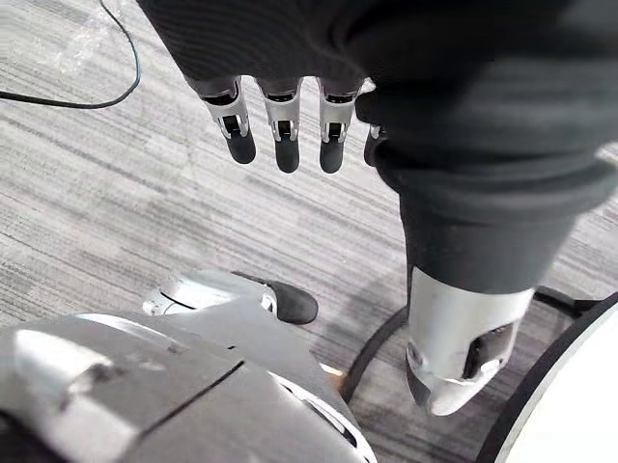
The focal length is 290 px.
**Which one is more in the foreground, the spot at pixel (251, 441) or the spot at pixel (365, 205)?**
The spot at pixel (251, 441)

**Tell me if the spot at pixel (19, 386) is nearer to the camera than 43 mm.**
Nope

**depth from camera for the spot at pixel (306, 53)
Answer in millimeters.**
80 mm

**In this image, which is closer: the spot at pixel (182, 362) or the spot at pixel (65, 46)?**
The spot at pixel (182, 362)

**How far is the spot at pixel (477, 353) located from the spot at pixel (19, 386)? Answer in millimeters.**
127 mm

